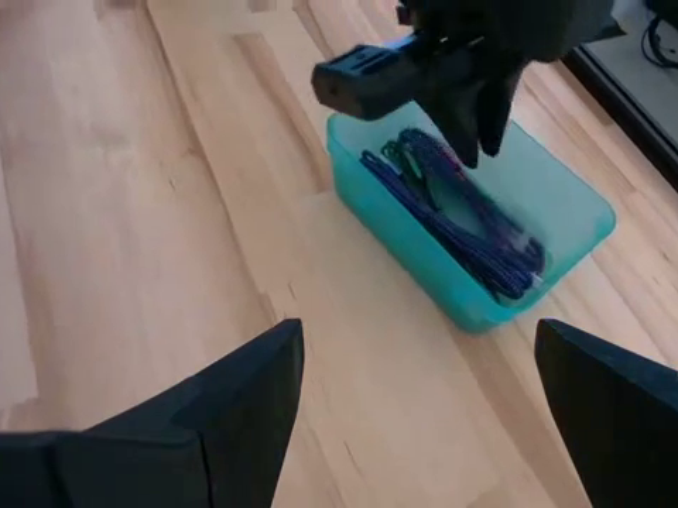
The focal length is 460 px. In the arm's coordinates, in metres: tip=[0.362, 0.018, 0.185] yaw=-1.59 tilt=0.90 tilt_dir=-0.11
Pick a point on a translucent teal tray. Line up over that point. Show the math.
Translucent teal tray: at (533, 185)
Where the gripper would land: (360, 451)
Error right in the image ≈ 0.127 m
Error up in the image ≈ 0.193 m
Image right, in the arm's axes = (cos(yaw), sin(yaw)) = (cos(-1.59), sin(-1.59)) = (-0.019, -1.000)
Image up, in the arm's axes = (-sin(yaw), cos(yaw)) = (1.000, -0.019)
Move = error right × image right + error up × image up = 0.127 × (-0.019, -1.000) + 0.193 × (1.000, -0.019) = (0.191, -0.131) m
Goal = tip + move = (0.362, 0.018) + (0.191, -0.131) = (0.553, -0.113) m
Distance to move = √(0.191² + (-0.131)²) = 0.232 m
Already lined up (within 0.02 m)? 0.232 ≥ 0.02, so no
